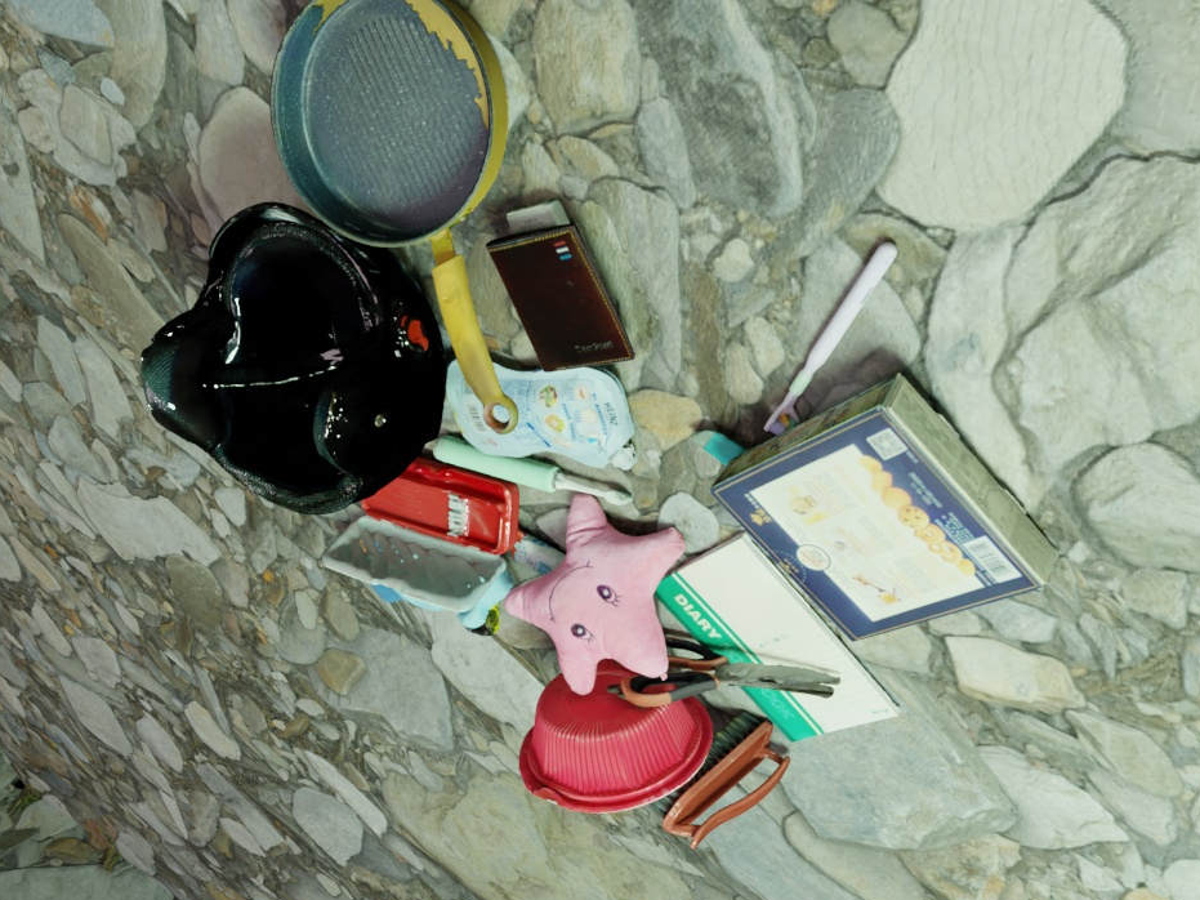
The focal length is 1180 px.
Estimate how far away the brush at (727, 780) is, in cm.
113.2
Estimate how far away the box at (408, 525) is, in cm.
121.5
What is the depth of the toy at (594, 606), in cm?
110.5
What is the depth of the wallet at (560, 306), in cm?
94.3
